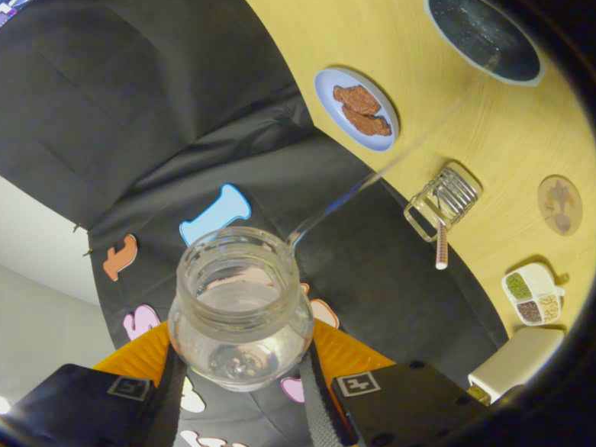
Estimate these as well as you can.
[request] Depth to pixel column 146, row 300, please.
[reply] 88.0 centimeters
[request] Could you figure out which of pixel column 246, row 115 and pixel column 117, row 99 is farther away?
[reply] pixel column 246, row 115
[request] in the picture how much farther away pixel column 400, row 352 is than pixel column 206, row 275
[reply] 44.7 centimeters
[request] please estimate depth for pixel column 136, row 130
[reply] 74.1 centimeters
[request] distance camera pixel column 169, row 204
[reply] 100.5 centimeters
